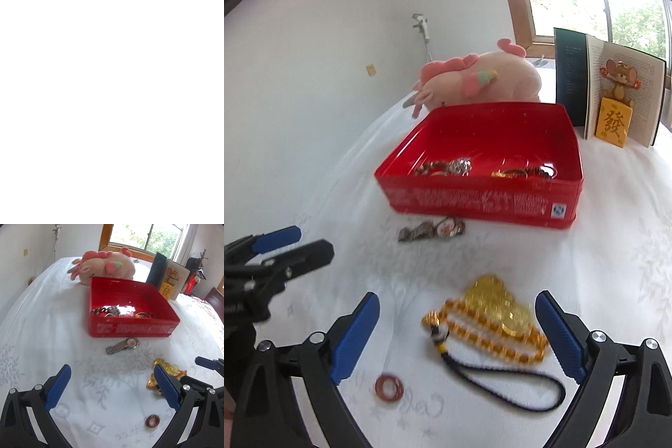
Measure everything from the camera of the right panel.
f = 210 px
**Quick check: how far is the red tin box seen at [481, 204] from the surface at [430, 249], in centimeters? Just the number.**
7.9

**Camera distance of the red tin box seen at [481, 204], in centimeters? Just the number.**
23.0

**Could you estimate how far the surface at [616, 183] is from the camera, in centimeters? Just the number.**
23.3

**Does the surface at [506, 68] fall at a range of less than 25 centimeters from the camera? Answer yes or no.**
No

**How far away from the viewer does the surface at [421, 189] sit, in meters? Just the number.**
0.244

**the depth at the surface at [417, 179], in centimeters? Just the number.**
23.2

